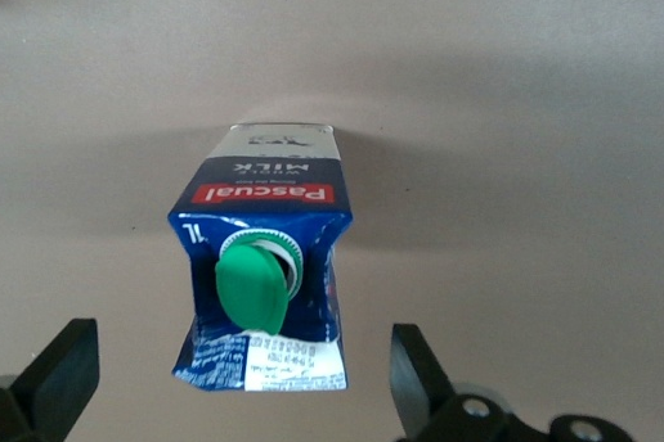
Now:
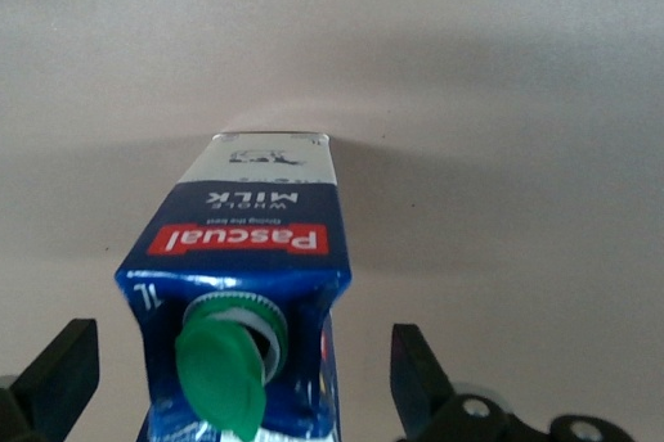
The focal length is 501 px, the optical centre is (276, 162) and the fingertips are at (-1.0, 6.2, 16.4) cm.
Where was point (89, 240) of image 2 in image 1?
[118, 220]
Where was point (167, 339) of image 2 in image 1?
[209, 266]
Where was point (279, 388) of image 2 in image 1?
[295, 305]
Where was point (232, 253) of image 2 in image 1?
[258, 202]
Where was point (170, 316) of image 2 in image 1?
[211, 248]
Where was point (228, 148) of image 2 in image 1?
[246, 134]
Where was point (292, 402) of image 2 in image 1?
[306, 316]
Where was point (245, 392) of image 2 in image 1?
[272, 298]
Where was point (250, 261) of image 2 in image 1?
[272, 207]
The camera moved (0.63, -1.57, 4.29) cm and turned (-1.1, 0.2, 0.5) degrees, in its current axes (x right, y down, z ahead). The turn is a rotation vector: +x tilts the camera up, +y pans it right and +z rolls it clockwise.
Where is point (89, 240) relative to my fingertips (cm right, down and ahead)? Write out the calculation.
Same point in image 1: (118, 220)
Lens distortion: small
Corrected for the turn = (118, 220) rotated by (1.1, -0.2, -0.5) degrees = (117, 212)
Shift in x = 117 - 89 = 28 px
Pixels from centre = 117 - 276 = -159 px
Depth = (focal length * move right - pixels from centre * move ahead) / shift = (501 * 0.63 - (-159) * 4.29) / 28 = (315.63 - (-682.11)) / 28 = 997.74 / 28 = 35.6 cm
Right of the camera = (x - centre x) * depth / focal length = (89 - 276) * 35.6 / 501 = -13.3 cm
Down from the camera = (y - centre y) * depth / focal length = (240 - 162) * 35.6 / 501 = 5.5 cm
Offset = (right, down, depth) - fingertips = (-13.3, 5.5, 35.6) - (-1.0, 6.2, 16.4) = (-12.3, -0.7, 19.2) cm
Between the fingers? no
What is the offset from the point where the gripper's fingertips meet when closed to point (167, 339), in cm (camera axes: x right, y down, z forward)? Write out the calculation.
Same point in image 1: (209, 266)
Lens distortion: small
Corrected for the turn = (209, 266) rotated by (1.1, -0.2, -0.5) degrees = (208, 257)
Shift in y = 257 - 339 = -82 px
Pixels from centre = 257 - 162 = 95 px
Depth = (focal length * move down - pixels from centre * move ahead) / shift = (501 * (-1.57) - 95 * 4.29) / (-82) = (-786.57 - 407.55) / (-82) = -1194.12 / (-82) = 14.6 cm
Right of the camera = (x - centre x) * depth / focal length = (167 - 276) * 14.6 / 501 = -3.2 cm
Down from the camera = (y - centre y) * depth / focal length = (339 - 162) * 14.6 / 501 = 5.2 cm
Offset = (right, down, depth) - fingertips = (-3.2, 5.2, 14.6) - (-1.0, 6.2, 16.4) = (-2.2, -1.0, -1.8) cm
Between the fingers? maybe
